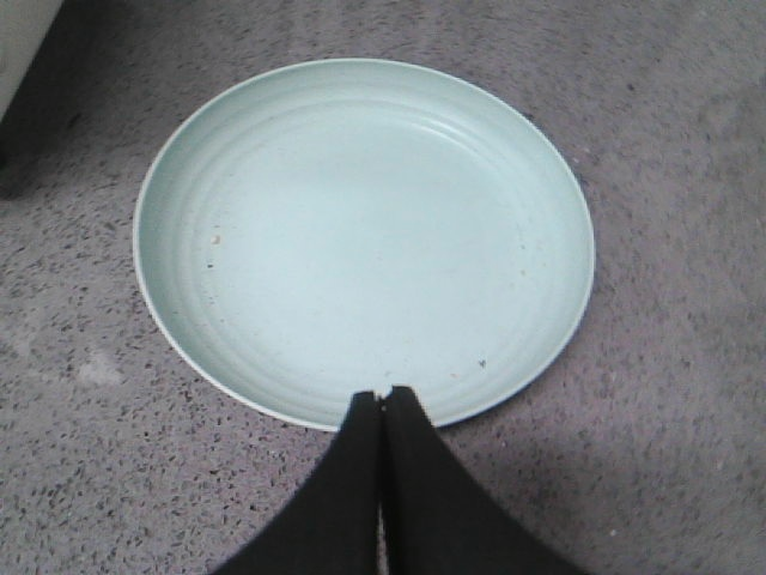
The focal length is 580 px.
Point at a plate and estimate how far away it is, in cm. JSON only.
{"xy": [360, 240], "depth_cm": 28.2}
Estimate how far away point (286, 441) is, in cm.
23.3
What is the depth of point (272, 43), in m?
0.353
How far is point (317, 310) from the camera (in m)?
0.261
